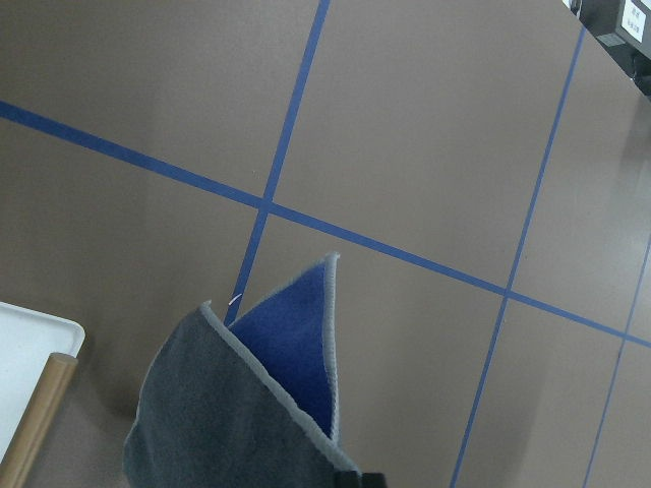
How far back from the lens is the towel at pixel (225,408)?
It's roughly 20.9 centimetres from the lens.
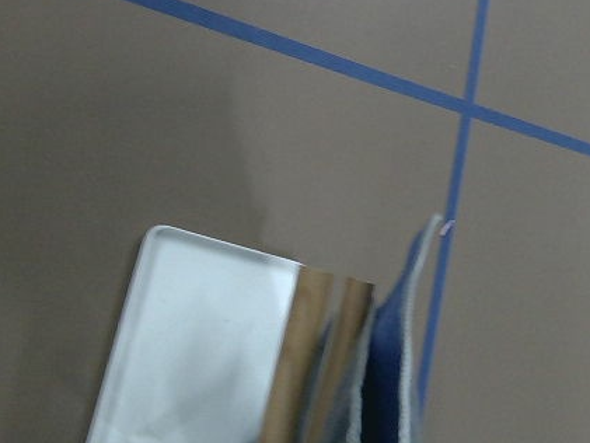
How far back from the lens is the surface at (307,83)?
It's roughly 41.0 centimetres from the lens.
